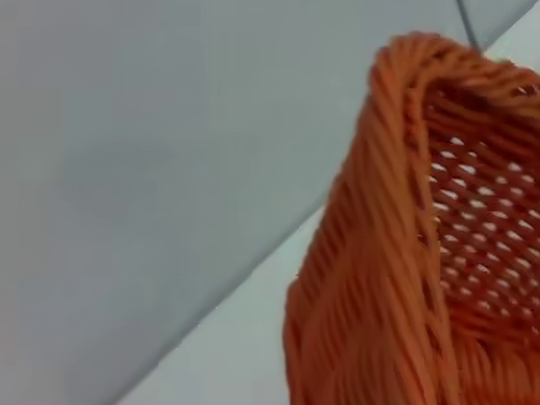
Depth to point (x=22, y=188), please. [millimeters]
Looks like 405 millimeters.
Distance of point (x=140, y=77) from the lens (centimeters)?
Roughly 41.5 centimeters from the viewpoint.
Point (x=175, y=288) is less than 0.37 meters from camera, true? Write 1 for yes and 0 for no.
0
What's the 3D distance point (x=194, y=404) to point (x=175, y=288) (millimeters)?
Straight line: 66 millimeters.
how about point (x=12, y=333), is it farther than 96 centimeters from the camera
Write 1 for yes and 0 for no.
0
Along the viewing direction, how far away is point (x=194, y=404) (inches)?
I'd estimate 20.1 inches.
